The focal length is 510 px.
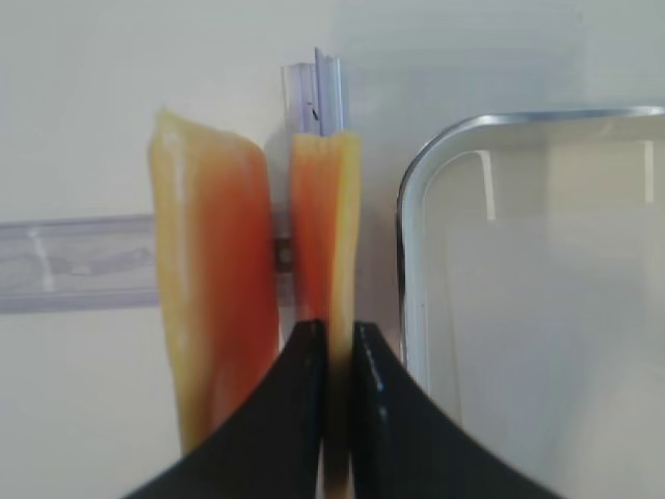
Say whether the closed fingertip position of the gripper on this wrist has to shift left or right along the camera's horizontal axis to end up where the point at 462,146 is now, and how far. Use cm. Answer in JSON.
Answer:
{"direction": "right", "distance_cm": 4.3}

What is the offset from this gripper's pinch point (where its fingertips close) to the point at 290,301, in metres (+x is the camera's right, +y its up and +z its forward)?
(-0.017, 0.001, 0.065)

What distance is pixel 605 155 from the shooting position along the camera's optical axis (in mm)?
182

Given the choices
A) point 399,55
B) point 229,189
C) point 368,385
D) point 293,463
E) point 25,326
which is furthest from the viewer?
point 25,326

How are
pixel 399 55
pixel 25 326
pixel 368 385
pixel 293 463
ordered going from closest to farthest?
pixel 293 463 → pixel 368 385 → pixel 399 55 → pixel 25 326

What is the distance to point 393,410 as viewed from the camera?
8.0 centimetres

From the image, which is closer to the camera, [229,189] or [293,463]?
[293,463]

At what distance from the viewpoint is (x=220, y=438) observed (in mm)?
72

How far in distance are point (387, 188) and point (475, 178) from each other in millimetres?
32

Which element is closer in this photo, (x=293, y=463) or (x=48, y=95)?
(x=293, y=463)

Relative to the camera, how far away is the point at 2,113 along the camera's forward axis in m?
0.19

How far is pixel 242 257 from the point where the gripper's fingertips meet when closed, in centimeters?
3.4

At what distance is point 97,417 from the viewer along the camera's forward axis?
207mm

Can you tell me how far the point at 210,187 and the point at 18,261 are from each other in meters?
0.13

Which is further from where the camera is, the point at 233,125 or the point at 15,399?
the point at 15,399

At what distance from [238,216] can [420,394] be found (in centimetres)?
6.7

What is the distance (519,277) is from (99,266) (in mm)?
159

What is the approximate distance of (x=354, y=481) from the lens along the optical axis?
103mm

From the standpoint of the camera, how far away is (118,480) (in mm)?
210

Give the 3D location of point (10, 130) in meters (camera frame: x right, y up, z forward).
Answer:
(-0.119, 0.036, 0.189)

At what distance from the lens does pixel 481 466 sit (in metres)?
0.07

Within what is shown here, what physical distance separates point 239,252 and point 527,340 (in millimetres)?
122

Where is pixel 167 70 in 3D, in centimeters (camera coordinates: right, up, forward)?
(-5.9, 5.6, 18.3)

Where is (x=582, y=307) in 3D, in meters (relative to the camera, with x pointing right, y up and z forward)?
(0.092, -0.030, 0.190)

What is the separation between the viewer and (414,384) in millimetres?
89

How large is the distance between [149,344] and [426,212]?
119mm

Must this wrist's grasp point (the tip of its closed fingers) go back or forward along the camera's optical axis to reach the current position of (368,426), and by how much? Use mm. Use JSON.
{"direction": "back", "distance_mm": 38}
